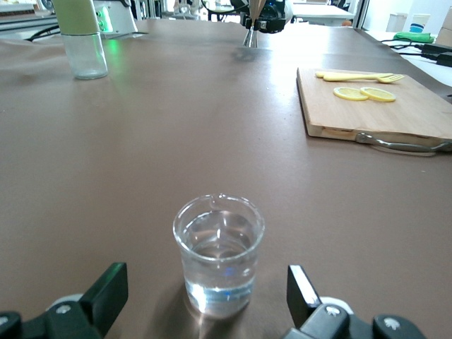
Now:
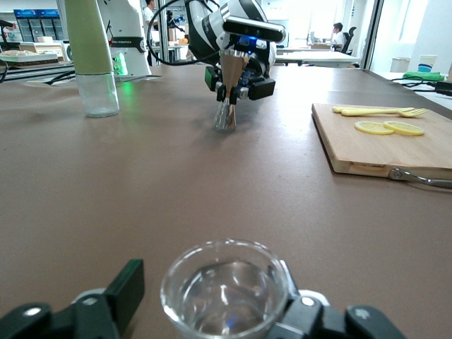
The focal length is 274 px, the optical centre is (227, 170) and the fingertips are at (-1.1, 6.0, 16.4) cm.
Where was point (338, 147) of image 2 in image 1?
[314, 112]
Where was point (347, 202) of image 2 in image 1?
[316, 163]
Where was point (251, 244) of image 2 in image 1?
[238, 199]
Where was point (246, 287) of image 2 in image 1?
[233, 229]
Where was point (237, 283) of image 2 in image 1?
[226, 226]
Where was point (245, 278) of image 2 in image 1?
[232, 223]
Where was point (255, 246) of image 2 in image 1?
[241, 200]
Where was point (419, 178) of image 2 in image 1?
[380, 141]
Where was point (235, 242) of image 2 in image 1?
[226, 197]
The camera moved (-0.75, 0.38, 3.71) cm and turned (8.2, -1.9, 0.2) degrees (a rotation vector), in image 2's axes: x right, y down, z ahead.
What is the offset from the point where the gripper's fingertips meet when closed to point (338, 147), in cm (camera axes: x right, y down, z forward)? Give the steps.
In image 1: (314, 112)
Lens distortion: small
With the camera's turn undone = (314, 112) rotated by (-8.2, 1.9, -0.2) degrees = (322, 151)
Parallax in x = 322 - 338 = -16 px
Pixels from centre = 322 - 227 = 95 px
Depth = (focal length · move right - pixels from centre · move ahead) / parallax = (274 · (-0.75) - 95 · 3.71) / (-16) = (-205.5 - 352.45) / (-16) = -557.95 / (-16) = 34.9 cm
Right of the camera = (x - centre x) · depth / focal length = (338 - 227) · 34.9 / 274 = 14.1 cm
Down from the camera = (y - centre y) · depth / focal length = (147 - 170) · 34.9 / 274 = -2.9 cm
From the fingertips = (right, down, depth) - fingertips = (14.1, -2.9, 34.9) - (-1.1, 6.0, 16.4) = (15.2, -8.9, 18.5) cm
Would the fingertips close on that exact spot? no
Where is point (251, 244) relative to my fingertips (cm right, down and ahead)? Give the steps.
In image 1: (238, 199)
Lens distortion: small
With the camera's turn undone = (238, 199) rotated by (-8.2, 1.9, -0.2) degrees = (248, 240)
Parallax in y = 240 - 244 = -4 px, too small to triangulate
Depth ≈ 19.7 cm
Right of the camera = (x - centre x) · depth / focal length = (251 - 227) · 19.7 / 274 = 1.7 cm
Down from the camera = (y - centre y) · depth / focal length = (244 - 170) · 19.7 / 274 = 5.3 cm
From the fingertips = (right, down, depth) - fingertips = (1.7, 5.3, 19.7) - (-1.1, 6.0, 16.4) = (2.8, -0.7, 3.3) cm
Would the fingertips close on that exact spot? no
